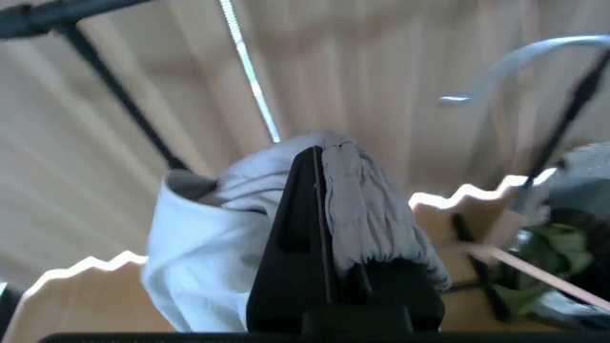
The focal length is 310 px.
Looking at this photo, would you say the surface at column 543, row 226 is nearer to the camera than the surface at column 40, row 212? Yes or no?
yes
Which of the two, the surface at column 193, row 129 or the surface at column 383, row 15, is further from the camera?
the surface at column 193, row 129
The surface at column 457, row 45 is how far from the camera (inches)?
~28.6 in
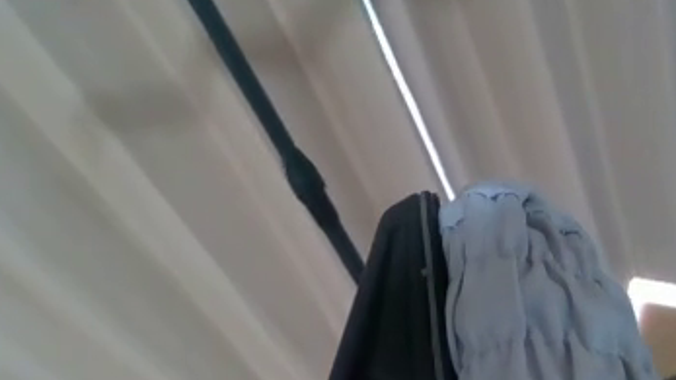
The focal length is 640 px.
Looking at this photo, would you say the surface at column 129, row 160 is nearer to the camera than the surface at column 102, row 375? Yes or no?
yes
The surface at column 526, row 149 is how far from the camera (inches)?
~39.4 in
